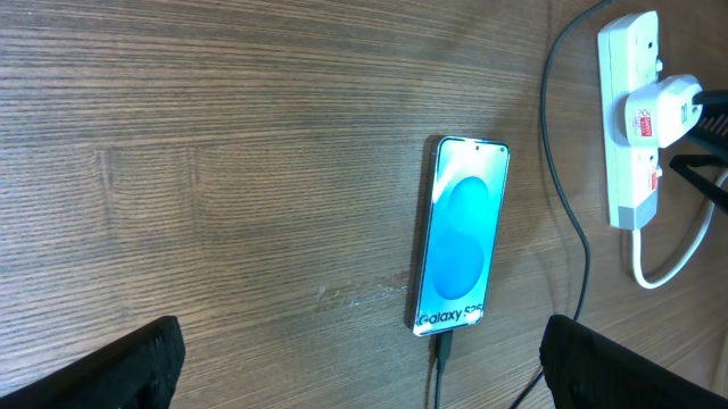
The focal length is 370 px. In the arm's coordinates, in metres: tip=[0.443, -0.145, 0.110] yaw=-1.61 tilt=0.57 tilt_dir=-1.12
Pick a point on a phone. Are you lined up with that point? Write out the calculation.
Phone: pixel (466, 186)
Going straight down, the gripper lands at: (252, 226)
Offset right in the picture ≈ 0.150 m
Offset up in the picture ≈ 0.014 m
Picture right, in the arm's axes = (cos(yaw), sin(yaw)) = (cos(-1.61), sin(-1.61)) = (-0.039, -0.999)
Picture up, in the arm's axes = (-sin(yaw), cos(yaw)) = (0.999, -0.039)
Move = offset right · picture right + offset up · picture up = 0.150 · (-0.039, -0.999) + 0.014 · (0.999, -0.039) = (0.008, -0.150) m
New position = tip + move = (0.443, -0.145) + (0.008, -0.150) = (0.451, -0.295) m
Distance to move = √(0.008² + (-0.150)²) = 0.150 m
Lined up (within 0.02 m)? 0.150 ≥ 0.02, so no
